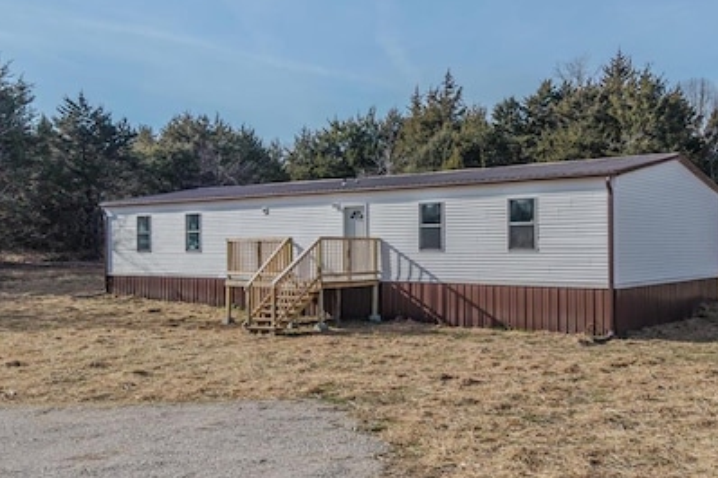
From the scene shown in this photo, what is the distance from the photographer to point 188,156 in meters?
33.3

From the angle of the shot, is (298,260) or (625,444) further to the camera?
(298,260)

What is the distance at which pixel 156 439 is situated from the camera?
5.65 m

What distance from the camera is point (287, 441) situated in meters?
5.50

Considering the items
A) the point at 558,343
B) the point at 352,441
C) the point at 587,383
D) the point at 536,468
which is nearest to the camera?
the point at 536,468

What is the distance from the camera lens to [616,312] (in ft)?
35.9

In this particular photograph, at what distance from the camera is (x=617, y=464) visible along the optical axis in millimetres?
4602

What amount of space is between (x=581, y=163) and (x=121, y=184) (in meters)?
24.3

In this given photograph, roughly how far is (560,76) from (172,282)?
23.6 metres

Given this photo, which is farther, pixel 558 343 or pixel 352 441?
pixel 558 343

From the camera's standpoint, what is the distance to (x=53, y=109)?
33.3 m

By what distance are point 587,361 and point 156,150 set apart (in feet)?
92.4

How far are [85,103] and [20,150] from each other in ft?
18.5

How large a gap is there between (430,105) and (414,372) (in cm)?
2746

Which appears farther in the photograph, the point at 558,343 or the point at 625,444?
the point at 558,343

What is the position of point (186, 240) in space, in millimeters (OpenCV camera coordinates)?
(-4325, 39, 17736)

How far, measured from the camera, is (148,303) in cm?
1733

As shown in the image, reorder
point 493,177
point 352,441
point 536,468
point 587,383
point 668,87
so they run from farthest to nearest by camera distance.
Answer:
point 668,87
point 493,177
point 587,383
point 352,441
point 536,468

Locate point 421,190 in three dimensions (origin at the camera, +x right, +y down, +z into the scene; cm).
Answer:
(125, -97, 1323)

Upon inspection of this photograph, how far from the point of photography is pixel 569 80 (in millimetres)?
33559

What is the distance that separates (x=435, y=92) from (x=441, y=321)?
24752 millimetres

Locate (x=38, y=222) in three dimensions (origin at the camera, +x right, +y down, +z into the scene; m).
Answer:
(-13.95, -0.73, 31.36)

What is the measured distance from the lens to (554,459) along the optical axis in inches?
187
